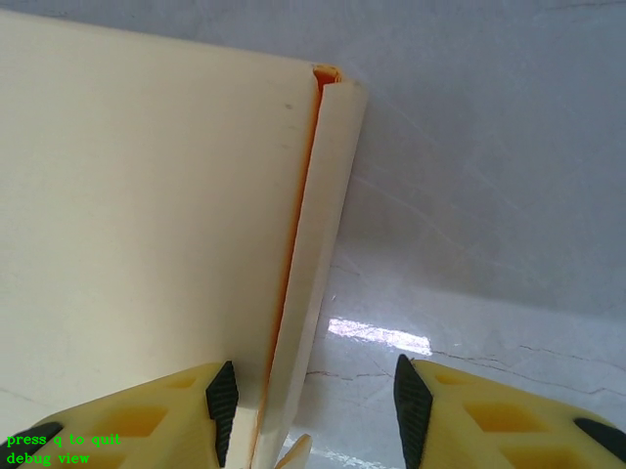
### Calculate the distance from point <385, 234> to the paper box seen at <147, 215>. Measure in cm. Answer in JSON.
{"result_cm": 6.7}

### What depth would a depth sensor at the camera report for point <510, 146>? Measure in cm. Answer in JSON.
{"result_cm": 9.9}

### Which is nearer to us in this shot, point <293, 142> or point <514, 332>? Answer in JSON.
{"result": "point <293, 142>"}

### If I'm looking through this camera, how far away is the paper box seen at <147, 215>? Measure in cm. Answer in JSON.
{"result_cm": 10.1}

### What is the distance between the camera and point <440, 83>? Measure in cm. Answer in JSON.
{"result_cm": 9.9}

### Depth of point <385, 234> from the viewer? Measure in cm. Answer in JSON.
{"result_cm": 11.4}

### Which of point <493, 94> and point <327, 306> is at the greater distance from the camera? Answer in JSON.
{"result": "point <327, 306>"}

